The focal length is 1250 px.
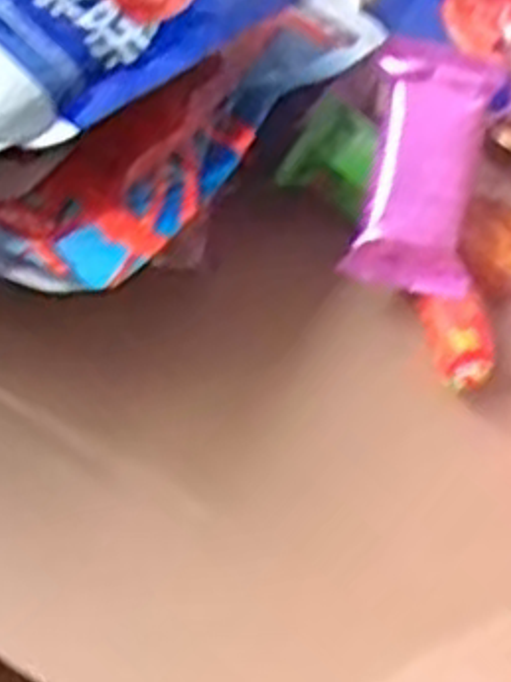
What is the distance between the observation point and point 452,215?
442 millimetres

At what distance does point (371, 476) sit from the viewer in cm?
45.8

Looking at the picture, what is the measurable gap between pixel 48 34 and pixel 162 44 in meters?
0.040

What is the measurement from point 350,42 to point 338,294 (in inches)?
4.23

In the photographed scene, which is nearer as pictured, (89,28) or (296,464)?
(89,28)

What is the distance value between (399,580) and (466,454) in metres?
0.051

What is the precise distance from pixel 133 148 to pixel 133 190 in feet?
0.050

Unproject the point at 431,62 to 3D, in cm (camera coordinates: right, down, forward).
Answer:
(6.6, -10.4, 46.6)

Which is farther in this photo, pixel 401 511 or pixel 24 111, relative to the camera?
pixel 401 511

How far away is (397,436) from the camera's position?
459 millimetres

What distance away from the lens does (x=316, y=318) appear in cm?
46.5

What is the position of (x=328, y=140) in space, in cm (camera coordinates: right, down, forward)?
(2.8, -7.7, 47.6)

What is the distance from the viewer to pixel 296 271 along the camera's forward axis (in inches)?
18.31

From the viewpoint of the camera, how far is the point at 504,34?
0.526 metres

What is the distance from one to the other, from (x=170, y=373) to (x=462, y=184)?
0.127 meters

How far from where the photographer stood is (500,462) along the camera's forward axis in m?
0.446

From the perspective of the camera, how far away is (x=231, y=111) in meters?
0.455

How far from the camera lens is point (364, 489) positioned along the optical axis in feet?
1.506

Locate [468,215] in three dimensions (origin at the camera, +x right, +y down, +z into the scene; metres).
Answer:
(0.078, -0.046, 0.460)
